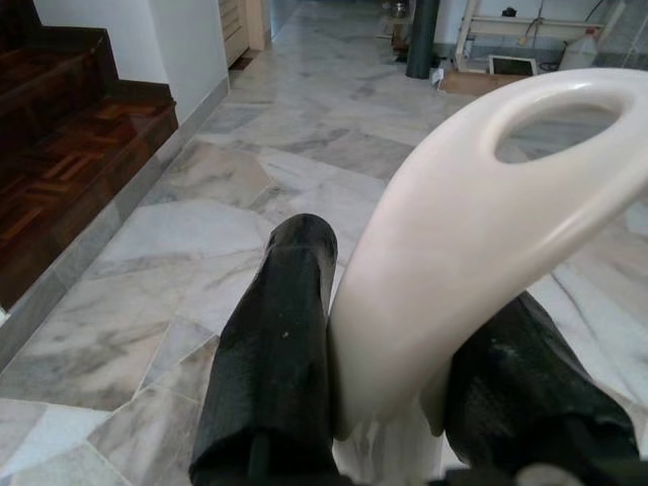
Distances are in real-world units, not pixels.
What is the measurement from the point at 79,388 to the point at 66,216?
40.3 centimetres

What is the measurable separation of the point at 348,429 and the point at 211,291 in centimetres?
100.8

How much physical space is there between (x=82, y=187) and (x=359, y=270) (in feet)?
3.842

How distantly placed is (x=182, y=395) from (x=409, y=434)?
862 millimetres

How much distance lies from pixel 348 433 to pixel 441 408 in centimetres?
1.6

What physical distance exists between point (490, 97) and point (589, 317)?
3.742 ft

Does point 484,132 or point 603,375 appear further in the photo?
point 603,375

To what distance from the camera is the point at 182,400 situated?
816 mm

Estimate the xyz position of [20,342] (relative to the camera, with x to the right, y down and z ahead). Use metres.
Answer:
(-0.656, 0.229, 0.880)

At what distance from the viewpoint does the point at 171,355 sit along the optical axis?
0.885 meters

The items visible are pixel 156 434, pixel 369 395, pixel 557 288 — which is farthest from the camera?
pixel 557 288

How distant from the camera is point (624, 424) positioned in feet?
0.219

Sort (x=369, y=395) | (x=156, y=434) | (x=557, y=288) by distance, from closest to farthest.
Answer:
(x=369, y=395)
(x=156, y=434)
(x=557, y=288)

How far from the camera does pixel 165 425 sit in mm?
780

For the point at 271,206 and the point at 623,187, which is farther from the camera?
the point at 271,206

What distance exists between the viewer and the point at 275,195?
4.407ft

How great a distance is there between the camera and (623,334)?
967mm

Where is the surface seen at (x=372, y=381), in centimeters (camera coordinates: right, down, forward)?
(0.7, 2.2, 6.1)

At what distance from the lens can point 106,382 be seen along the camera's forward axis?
2.748 ft

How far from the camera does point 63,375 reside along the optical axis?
846 mm

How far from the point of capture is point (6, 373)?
33.28 inches

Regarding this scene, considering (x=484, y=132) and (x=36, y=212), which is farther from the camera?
(x=36, y=212)

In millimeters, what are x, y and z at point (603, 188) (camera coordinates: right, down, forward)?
(47, -8, 69)
